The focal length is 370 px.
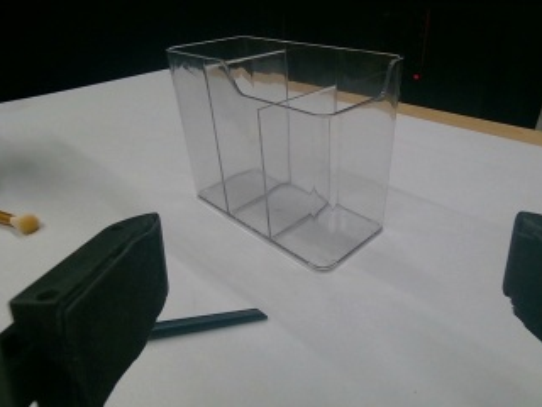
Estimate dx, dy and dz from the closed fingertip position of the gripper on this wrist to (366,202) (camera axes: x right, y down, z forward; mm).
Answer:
(34, -7, 85)

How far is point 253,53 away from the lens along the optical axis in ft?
0.817

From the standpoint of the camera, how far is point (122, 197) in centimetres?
28.3

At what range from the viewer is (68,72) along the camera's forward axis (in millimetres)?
770

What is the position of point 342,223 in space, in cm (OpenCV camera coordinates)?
(3.8, 1.0, 18.8)

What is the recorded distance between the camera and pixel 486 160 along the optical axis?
0.976 ft

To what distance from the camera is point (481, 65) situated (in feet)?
4.744

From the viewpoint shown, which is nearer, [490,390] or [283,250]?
[490,390]

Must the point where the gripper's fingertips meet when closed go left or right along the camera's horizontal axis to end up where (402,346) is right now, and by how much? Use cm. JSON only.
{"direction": "right", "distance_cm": 3.9}

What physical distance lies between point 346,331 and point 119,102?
0.450 m

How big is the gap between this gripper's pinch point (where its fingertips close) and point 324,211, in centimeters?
6.5

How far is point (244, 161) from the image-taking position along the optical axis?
0.678ft

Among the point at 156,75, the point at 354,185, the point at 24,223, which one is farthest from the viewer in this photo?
the point at 156,75

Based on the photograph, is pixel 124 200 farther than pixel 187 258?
Yes

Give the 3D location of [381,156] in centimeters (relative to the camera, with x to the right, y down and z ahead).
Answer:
(5.8, -2.4, 18.9)

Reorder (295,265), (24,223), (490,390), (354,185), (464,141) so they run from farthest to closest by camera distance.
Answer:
(464,141) > (24,223) > (295,265) > (354,185) > (490,390)

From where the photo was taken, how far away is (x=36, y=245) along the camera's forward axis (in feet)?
0.782

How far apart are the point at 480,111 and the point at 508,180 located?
4.784 feet

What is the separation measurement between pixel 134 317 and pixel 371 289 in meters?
0.138

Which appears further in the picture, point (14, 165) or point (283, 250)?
point (14, 165)

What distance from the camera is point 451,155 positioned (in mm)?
310

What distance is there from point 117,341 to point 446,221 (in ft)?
0.701

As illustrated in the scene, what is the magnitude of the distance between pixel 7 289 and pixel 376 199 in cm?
20.4

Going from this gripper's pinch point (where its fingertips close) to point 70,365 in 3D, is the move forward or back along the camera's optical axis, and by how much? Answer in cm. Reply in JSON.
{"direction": "back", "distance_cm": 5.6}

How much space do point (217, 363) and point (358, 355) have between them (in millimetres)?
59

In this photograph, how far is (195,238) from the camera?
23.3 centimetres

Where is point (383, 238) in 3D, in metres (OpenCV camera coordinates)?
(0.068, 0.021, 0.218)
